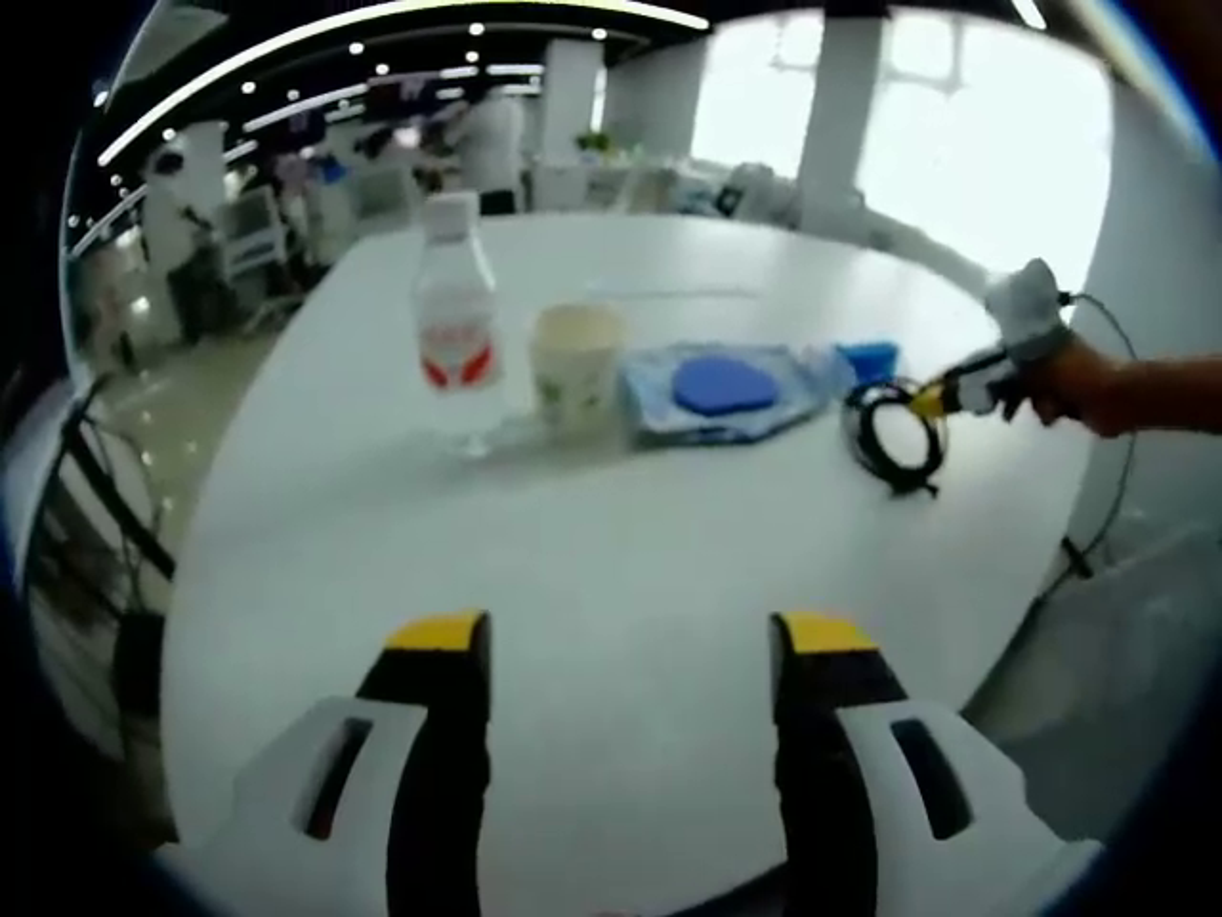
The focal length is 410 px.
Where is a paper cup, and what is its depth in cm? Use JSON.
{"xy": [575, 367], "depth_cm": 25.6}
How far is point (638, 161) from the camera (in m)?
1.929
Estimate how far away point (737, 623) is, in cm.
20.2
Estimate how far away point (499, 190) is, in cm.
198.4
